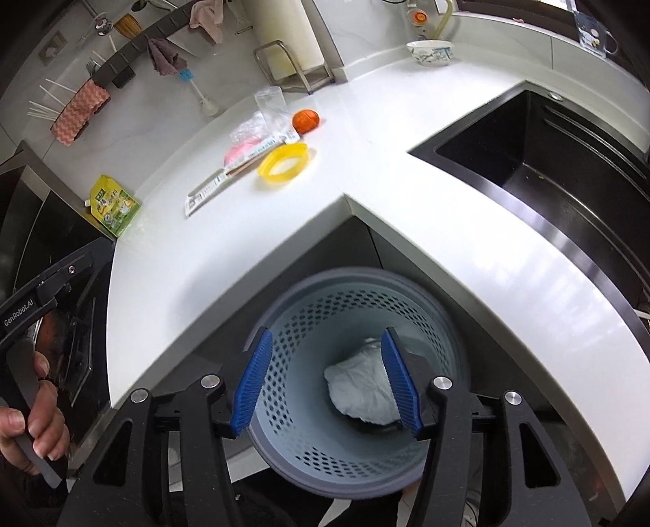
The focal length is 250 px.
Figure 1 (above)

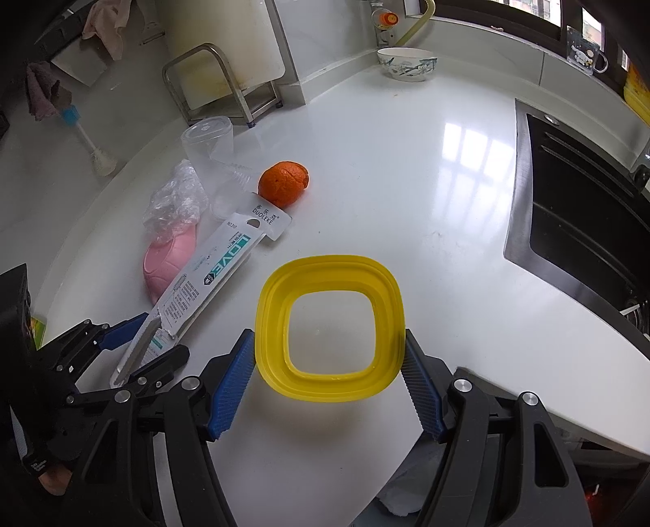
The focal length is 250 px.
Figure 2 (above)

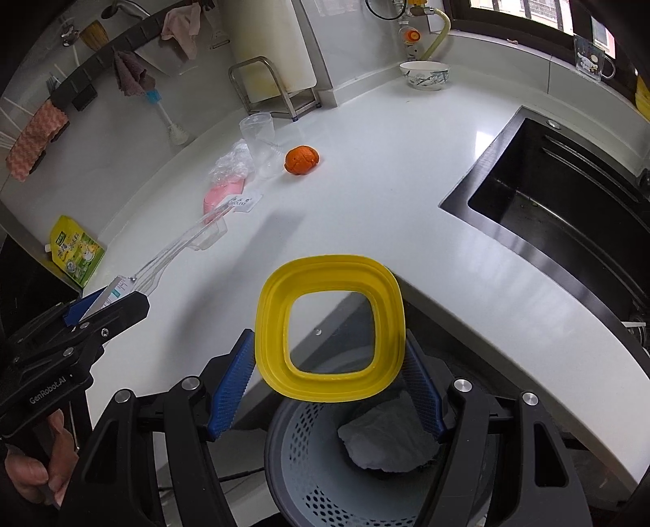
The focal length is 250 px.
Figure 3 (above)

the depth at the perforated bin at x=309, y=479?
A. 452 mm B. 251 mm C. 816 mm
B
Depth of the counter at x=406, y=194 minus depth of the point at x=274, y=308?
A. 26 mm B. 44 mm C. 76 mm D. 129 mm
D
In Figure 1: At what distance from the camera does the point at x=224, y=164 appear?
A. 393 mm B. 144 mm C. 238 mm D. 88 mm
A
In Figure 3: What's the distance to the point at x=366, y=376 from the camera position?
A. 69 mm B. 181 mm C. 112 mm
C
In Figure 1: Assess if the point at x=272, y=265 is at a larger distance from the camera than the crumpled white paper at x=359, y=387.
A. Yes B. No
B
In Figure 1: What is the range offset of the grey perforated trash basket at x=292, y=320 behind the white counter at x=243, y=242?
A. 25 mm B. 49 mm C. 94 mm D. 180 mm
B
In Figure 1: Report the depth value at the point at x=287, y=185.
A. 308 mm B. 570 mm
A
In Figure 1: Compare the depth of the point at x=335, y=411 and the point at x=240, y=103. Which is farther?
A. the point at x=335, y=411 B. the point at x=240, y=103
B
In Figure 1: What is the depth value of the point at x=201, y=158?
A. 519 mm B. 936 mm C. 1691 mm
A
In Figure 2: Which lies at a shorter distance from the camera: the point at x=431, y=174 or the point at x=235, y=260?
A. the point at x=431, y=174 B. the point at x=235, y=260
B
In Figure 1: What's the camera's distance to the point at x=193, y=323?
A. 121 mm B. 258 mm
B
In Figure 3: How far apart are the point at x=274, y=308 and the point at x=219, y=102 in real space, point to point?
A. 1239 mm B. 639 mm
B
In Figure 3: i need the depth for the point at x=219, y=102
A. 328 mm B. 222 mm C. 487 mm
C
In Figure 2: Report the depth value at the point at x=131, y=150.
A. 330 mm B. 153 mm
A
